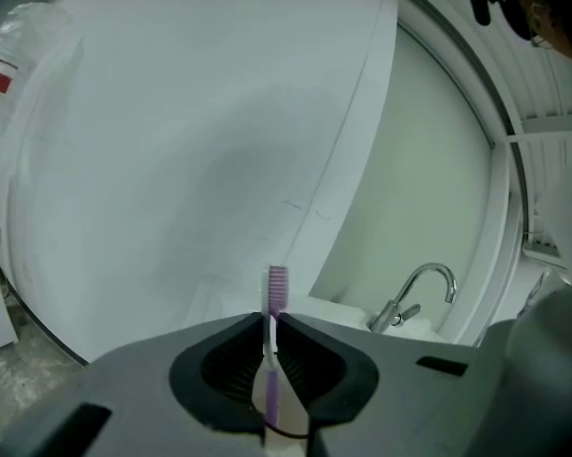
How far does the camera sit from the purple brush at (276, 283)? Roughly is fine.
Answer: 10 cm.
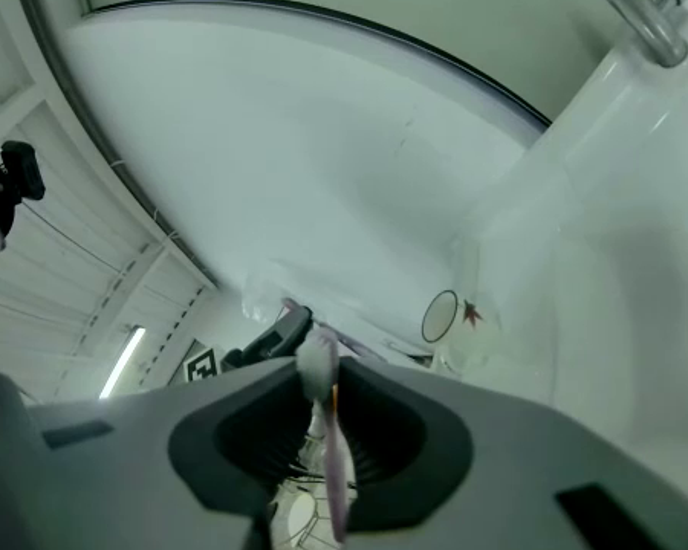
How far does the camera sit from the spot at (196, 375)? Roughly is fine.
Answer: 25 cm.
